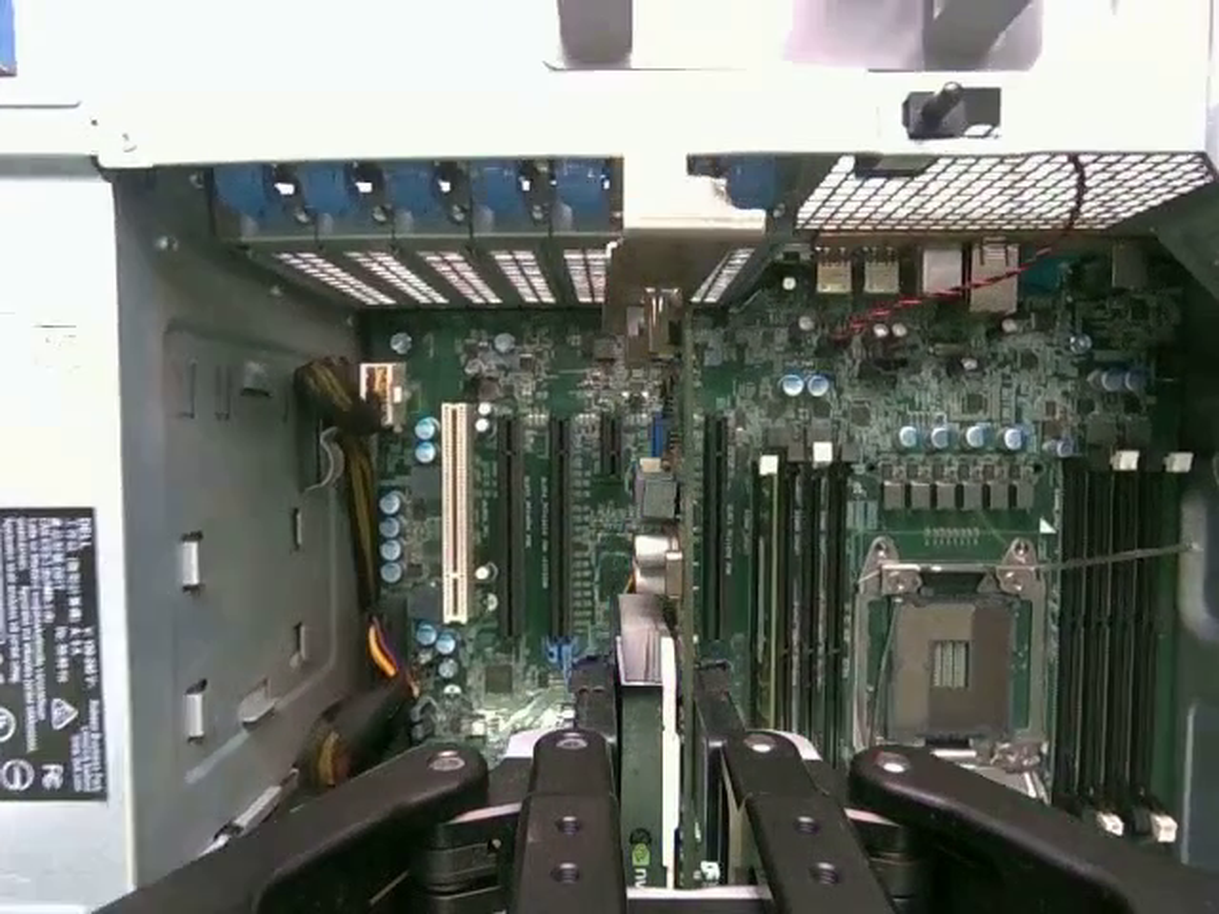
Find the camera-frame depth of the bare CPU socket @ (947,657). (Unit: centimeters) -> Approx. 29.9 centimeters.
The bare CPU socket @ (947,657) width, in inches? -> Approx. 3.0 inches.
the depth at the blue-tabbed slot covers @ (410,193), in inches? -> Approx. 7.1 inches.
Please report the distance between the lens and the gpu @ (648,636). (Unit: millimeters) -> Approx. 145 millimeters.
